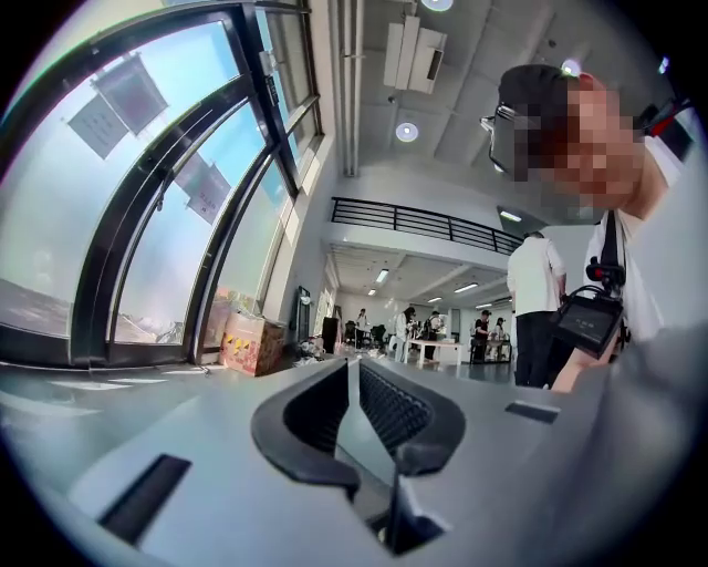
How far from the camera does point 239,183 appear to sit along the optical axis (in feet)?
4.195

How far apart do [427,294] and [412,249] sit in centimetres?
326.7

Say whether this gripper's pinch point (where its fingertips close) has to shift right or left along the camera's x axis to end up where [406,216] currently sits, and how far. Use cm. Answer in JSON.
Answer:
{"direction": "right", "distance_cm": 132.9}

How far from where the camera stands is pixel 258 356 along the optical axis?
4.072ft

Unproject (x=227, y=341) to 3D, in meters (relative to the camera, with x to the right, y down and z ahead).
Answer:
(-1.126, 0.542, 1.241)

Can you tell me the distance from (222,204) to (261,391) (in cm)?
154.3

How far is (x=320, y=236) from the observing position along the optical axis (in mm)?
3461

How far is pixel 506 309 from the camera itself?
5.214 meters

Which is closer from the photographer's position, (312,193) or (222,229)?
(222,229)

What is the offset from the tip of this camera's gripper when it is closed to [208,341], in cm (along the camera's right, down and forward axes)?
(-128.5, 48.2, 104.5)

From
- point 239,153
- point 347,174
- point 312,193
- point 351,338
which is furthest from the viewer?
point 351,338

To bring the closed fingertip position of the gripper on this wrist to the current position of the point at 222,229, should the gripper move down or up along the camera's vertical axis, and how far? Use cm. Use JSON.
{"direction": "up", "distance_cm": 50.9}

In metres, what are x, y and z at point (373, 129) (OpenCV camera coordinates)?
(0.552, -4.107, 3.543)

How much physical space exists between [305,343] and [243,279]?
4.400ft

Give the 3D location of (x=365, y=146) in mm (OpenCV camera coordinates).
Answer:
(373, -3944, 4091)

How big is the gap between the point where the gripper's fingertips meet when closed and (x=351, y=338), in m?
5.845

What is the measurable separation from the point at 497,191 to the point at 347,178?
15.901ft

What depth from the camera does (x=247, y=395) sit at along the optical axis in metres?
0.830

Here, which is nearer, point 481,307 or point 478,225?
point 478,225

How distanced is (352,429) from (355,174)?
522.2 cm

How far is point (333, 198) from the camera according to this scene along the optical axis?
397.2 centimetres

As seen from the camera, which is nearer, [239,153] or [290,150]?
[239,153]

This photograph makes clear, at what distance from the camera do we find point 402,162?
4228 mm

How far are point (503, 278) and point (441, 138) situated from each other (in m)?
4.415

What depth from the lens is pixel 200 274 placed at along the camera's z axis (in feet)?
3.465

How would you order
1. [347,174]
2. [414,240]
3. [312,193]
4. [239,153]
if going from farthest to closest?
1. [347,174]
2. [414,240]
3. [312,193]
4. [239,153]

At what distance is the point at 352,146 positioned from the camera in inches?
138.12
